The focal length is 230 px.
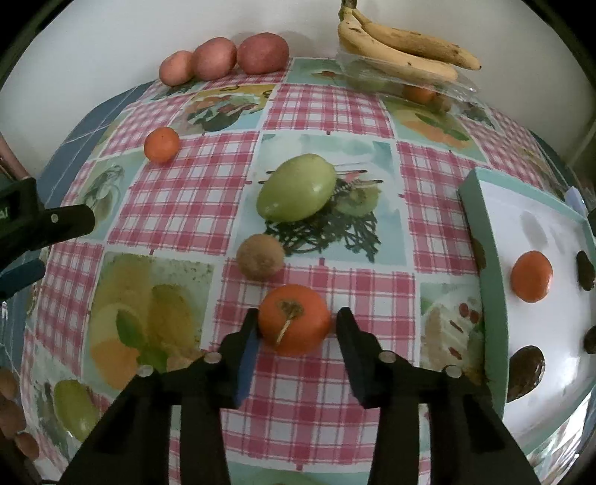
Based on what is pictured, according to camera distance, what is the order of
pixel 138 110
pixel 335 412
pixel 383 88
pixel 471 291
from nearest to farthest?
1. pixel 335 412
2. pixel 471 291
3. pixel 383 88
4. pixel 138 110

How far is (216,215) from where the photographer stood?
15.7 cm

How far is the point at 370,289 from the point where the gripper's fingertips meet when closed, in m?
0.046

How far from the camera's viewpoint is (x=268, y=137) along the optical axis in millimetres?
184

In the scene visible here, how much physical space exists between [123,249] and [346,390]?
0.632 feet

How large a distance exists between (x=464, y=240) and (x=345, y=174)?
0.355 ft

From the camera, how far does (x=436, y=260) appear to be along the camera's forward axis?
0.452 feet

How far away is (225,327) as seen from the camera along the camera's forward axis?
0.126 metres

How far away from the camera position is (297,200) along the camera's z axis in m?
0.128

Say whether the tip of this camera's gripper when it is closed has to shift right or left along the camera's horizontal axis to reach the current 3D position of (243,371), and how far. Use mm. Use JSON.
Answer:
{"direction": "left", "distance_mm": 21}

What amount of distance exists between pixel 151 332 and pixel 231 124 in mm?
200

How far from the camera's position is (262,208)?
0.134m

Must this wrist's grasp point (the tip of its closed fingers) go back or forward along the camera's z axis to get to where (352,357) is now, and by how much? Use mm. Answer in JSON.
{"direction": "back", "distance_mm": 43}

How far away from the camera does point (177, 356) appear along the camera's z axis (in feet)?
0.390

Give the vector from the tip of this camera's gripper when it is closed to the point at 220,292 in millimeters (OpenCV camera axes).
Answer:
(-48, -14, 6)

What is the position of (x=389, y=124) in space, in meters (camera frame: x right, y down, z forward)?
(0.093, -0.132, 0.188)

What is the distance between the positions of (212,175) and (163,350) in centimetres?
13.9

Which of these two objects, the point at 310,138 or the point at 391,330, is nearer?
the point at 391,330

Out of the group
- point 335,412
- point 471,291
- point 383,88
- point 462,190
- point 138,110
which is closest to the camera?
point 335,412

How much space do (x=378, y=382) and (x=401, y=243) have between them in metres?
0.101

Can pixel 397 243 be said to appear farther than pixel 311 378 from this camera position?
Yes

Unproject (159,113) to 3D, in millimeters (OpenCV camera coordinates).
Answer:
(-188, -195, 226)

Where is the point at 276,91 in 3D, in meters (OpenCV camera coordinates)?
(-0.025, -0.197, 0.222)

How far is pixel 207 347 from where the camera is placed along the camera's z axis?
0.399 ft

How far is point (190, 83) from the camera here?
0.887 ft

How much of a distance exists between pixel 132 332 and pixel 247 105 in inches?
9.65

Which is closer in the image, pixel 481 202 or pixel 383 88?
pixel 481 202
